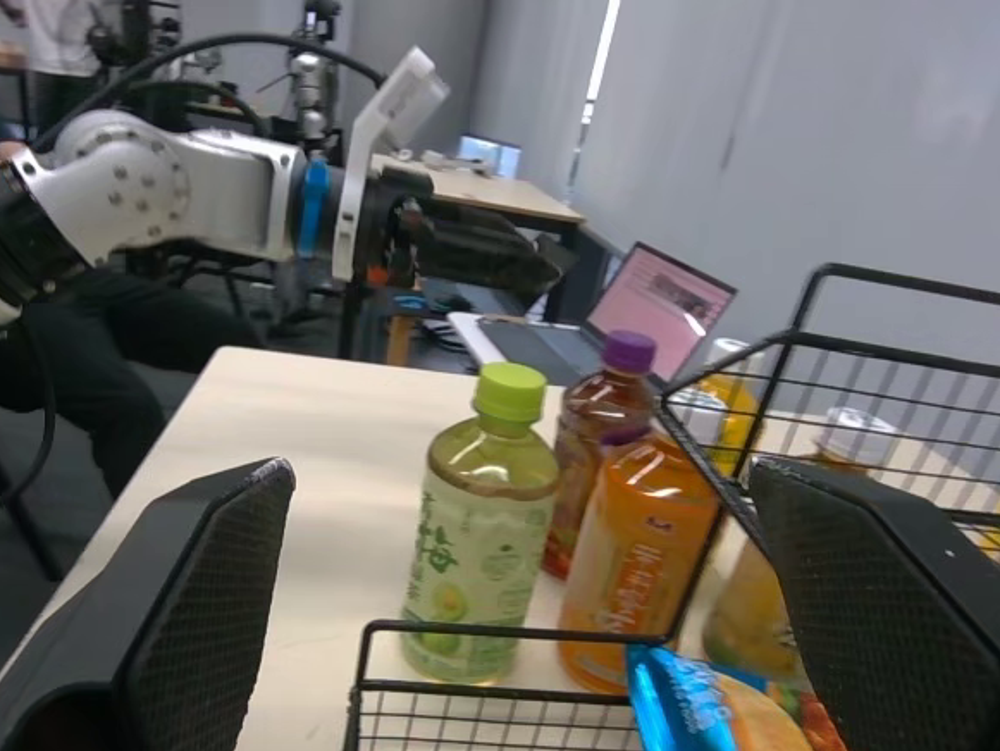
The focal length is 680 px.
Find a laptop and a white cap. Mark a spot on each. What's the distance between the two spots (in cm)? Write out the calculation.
Laptop: pixel (660, 297), depth: about 122.8 cm
White cap: pixel (858, 438), depth: about 31.2 cm
Gap in the image plane: about 28.0 cm
Depth gap = 122.8 - 31.2 = 91.6 cm
Total distance = sqrt(gap in the image plane^2 + depth gap^2) = sqrt(28.0^2 + 91.6^2) = 95.8 cm
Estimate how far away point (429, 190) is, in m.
0.346
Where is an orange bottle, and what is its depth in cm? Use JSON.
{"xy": [651, 515], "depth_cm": 30.6}
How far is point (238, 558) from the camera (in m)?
0.079
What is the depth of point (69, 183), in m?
0.298
